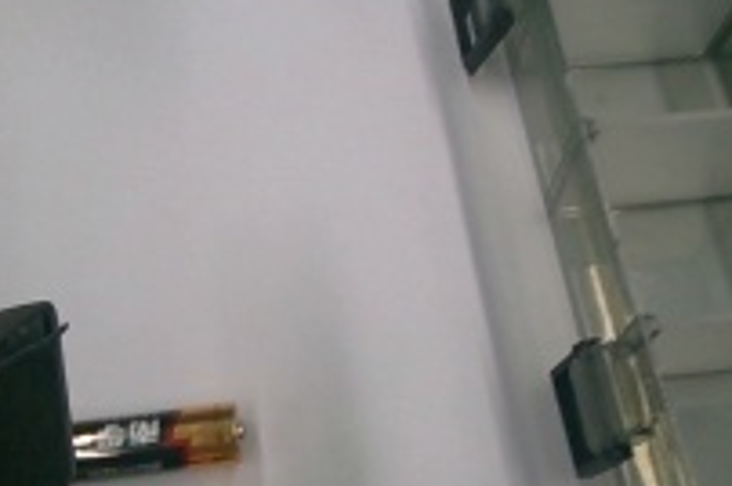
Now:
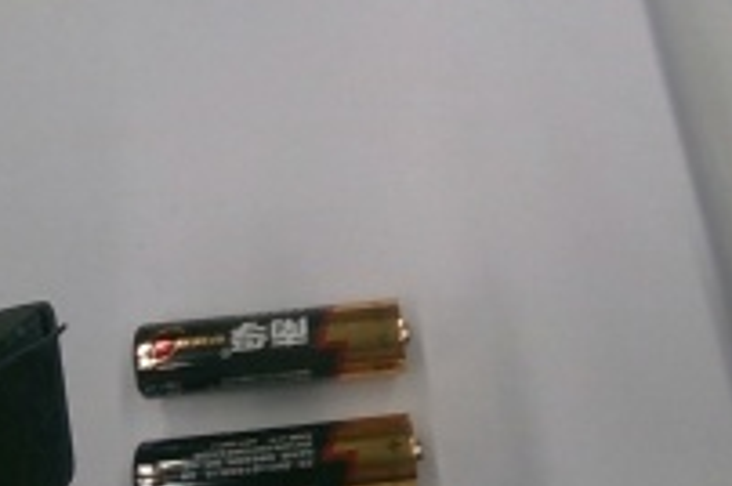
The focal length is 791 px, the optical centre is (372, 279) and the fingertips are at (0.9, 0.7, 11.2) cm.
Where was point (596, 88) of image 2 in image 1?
[408, 223]
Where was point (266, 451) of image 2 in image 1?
out of view
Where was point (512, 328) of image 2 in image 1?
[335, 422]
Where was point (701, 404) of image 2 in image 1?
[481, 483]
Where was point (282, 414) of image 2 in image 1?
out of view
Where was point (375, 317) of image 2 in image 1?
[214, 417]
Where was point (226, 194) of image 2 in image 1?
[100, 314]
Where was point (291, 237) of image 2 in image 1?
[152, 351]
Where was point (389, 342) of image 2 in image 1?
[225, 438]
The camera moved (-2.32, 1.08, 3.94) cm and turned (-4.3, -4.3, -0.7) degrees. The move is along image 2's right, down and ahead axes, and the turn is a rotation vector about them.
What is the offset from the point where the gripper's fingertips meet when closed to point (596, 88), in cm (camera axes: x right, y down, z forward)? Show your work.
Same point in image 1: (408, 223)
Lens distortion: small
Corrected for the turn = (408, 223) rotated by (4.3, 4.3, 0.7) degrees = (469, 163)
Shift in x = 469 - 596 = -127 px
Pixels from centre = 469 - 372 = 97 px
Depth = (focal length * move right - pixels from centre * move ahead) / shift = (791 * (-2.32) - 97 * 3.94) / (-127) = (-1835.12 - 382.18) / (-127) = -2217.3 / (-127) = 17.5 cm
Right of the camera = (x - centre x) * depth / focal length = (596 - 372) * 17.5 / 791 = 5.0 cm
Down from the camera = (y - centre y) * depth / focal length = (88 - 279) * 17.5 / 791 = -4.2 cm
Offset = (right, down, depth) - fingertips = (5.0, -4.2, 17.5) - (0.9, 0.7, 11.2) = (4.1, -4.9, 6.3) cm
Between the fingers? no
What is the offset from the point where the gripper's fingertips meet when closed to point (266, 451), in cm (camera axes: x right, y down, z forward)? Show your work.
Same point in image 1: out of view, so can't triangulate
Depth: about 13.5 cm
Right of the camera = (x - centre x) * depth / focal length = (266 - 372) * 13.5 / 791 = -1.8 cm
Down from the camera = (y - centre y) * depth / focal length = (451 - 279) * 13.5 / 791 = 2.9 cm
Offset = (right, down, depth) - fingertips = (-1.8, 2.9, 13.5) - (0.9, 0.7, 11.2) = (-2.7, 2.2, 2.3) cm
Between the fingers? no
